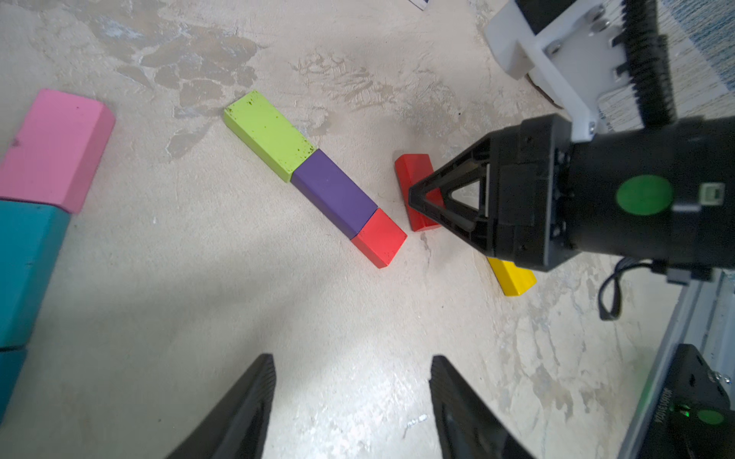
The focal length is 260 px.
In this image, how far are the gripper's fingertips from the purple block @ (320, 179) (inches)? 4.8 inches
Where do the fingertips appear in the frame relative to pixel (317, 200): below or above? below
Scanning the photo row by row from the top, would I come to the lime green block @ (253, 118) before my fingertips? yes
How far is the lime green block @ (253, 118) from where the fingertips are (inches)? 6.5 inches
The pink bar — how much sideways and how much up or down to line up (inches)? left by 6.3 inches and up by 2.4 inches
